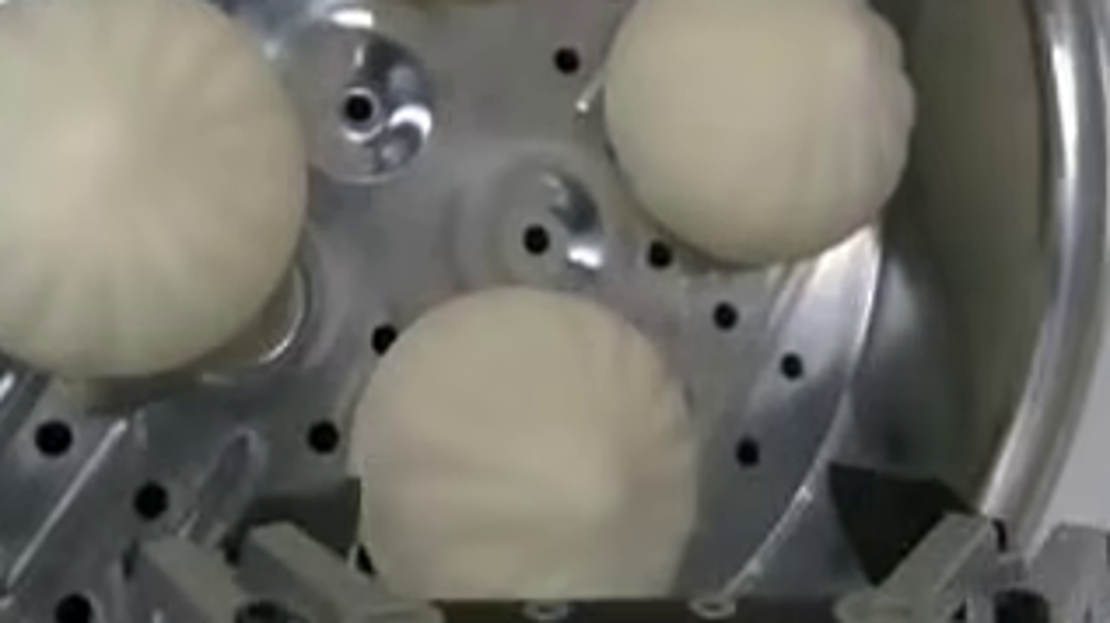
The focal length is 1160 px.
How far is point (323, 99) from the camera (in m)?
0.26
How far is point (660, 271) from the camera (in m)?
0.27
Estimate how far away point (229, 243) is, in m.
0.20
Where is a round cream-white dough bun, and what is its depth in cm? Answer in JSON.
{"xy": [99, 138], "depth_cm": 18.7}
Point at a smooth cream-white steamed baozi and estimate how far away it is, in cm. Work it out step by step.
Location: (754, 78)
Endpoints: (652, 214), (865, 1)
Span in the image = sqrt((865 - 652)**2 + (214 - 1)**2) = 301 px
True span ~ 6.6 cm
Distance from the camera = focal length * true span / span in the image = 1160 * 6.6 / 301 = 25.4 cm
